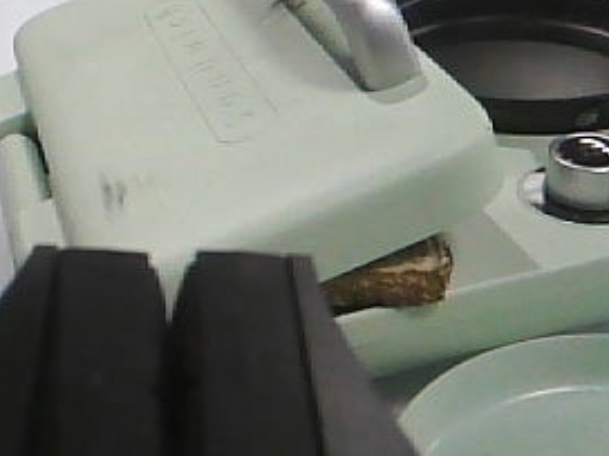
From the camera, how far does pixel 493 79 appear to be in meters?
0.589

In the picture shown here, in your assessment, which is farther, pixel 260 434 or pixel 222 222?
pixel 222 222

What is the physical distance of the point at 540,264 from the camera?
447mm

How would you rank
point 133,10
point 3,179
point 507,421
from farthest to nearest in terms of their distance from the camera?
point 133,10
point 3,179
point 507,421

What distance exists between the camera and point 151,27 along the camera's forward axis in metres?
0.524

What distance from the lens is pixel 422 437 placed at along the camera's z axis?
432 mm

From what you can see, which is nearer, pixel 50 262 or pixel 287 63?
pixel 50 262

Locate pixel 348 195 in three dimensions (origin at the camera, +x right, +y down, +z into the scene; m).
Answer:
(0.015, -0.012, 0.398)

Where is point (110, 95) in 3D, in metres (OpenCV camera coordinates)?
(-0.086, -0.059, 0.485)

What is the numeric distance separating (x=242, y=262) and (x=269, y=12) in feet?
1.320

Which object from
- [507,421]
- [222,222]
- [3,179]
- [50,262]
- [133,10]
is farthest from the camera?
[133,10]

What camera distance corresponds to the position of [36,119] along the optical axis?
500 mm

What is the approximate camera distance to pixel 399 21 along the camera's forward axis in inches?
16.88

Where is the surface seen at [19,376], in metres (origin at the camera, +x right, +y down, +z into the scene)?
(-0.024, 0.012, 0.092)

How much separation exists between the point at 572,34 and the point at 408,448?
0.570 metres

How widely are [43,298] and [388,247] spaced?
307 mm

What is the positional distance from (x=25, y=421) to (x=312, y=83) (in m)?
0.372

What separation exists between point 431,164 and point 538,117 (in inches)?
5.43

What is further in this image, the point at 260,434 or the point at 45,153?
the point at 45,153

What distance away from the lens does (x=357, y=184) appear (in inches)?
15.71

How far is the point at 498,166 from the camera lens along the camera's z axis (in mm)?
418

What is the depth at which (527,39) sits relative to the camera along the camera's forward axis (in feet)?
2.062

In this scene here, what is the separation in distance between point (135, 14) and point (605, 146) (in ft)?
0.750
